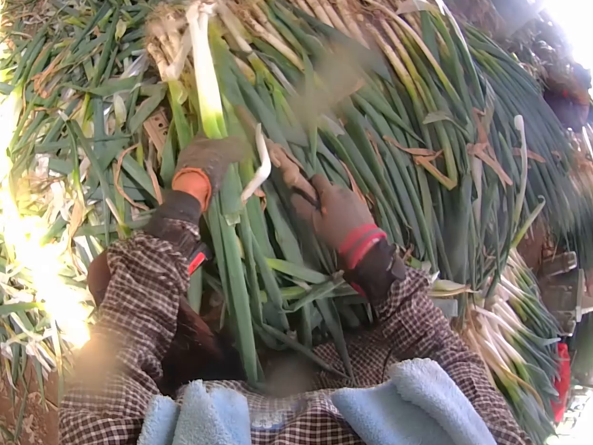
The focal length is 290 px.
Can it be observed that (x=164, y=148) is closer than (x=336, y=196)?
No

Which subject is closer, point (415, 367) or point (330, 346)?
point (415, 367)

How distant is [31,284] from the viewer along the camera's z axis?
54.0 cm

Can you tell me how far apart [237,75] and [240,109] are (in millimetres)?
82

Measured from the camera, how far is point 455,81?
54.4 cm

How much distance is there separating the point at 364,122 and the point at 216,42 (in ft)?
1.035

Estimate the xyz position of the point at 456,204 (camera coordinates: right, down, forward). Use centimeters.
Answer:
(35.0, -3.8, 56.2)

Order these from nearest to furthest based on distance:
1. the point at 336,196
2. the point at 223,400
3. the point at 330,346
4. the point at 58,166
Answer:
the point at 223,400 → the point at 336,196 → the point at 330,346 → the point at 58,166

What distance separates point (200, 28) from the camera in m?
0.399

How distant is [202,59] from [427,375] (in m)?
0.491

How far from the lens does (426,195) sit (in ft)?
1.843

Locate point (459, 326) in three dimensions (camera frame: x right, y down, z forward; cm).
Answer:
(43.1, 25.3, 63.5)

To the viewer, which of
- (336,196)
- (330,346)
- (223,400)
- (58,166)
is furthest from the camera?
(58,166)

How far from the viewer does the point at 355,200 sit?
0.415 m

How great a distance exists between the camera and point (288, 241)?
466mm

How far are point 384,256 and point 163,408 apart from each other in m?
0.308

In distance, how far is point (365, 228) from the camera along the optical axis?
391mm

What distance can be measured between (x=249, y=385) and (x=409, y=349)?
0.220 metres

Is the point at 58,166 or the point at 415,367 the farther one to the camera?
the point at 58,166

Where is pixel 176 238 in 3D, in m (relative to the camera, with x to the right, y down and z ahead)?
(-0.135, 0.018, 0.311)

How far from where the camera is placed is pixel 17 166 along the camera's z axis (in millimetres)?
462

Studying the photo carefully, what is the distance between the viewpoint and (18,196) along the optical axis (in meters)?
0.470

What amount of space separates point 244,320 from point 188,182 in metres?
0.182
